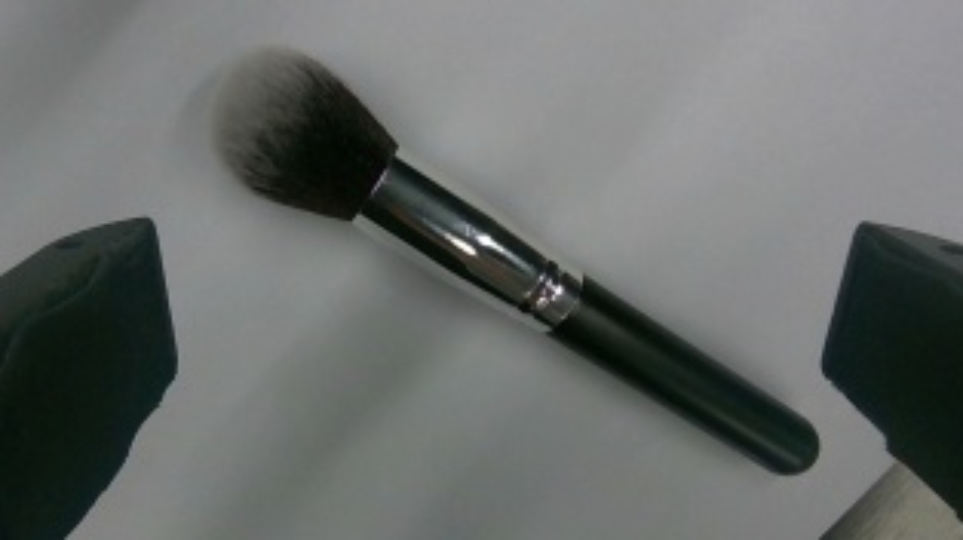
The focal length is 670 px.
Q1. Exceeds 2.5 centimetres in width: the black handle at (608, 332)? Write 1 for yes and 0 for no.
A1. 0

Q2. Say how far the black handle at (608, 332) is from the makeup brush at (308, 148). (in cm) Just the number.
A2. 7.7

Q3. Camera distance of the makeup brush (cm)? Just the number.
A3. 12.9

